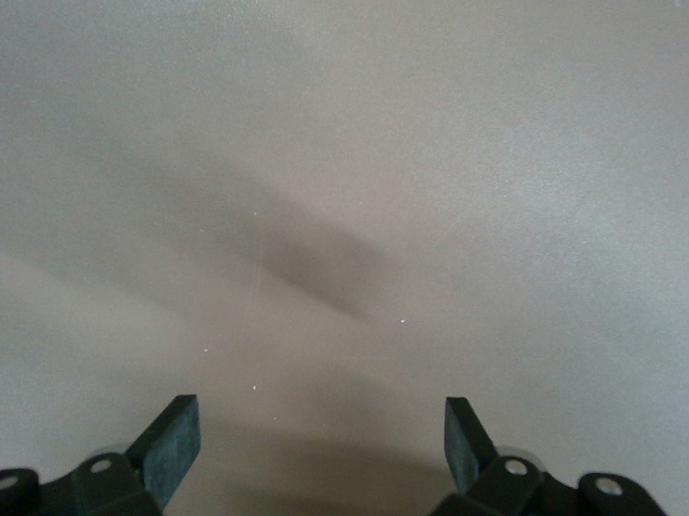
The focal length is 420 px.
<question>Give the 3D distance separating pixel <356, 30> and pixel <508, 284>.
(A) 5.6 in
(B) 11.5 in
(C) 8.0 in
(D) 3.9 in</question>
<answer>A</answer>
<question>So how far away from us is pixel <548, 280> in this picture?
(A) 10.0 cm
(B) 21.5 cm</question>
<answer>B</answer>
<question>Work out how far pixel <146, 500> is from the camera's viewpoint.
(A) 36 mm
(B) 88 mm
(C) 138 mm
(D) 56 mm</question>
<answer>B</answer>
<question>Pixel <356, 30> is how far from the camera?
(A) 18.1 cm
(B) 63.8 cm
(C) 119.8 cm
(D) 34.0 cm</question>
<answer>A</answer>
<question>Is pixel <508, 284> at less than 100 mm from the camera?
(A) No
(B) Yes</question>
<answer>A</answer>
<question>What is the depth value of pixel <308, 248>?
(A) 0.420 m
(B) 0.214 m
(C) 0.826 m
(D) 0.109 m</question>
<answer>B</answer>
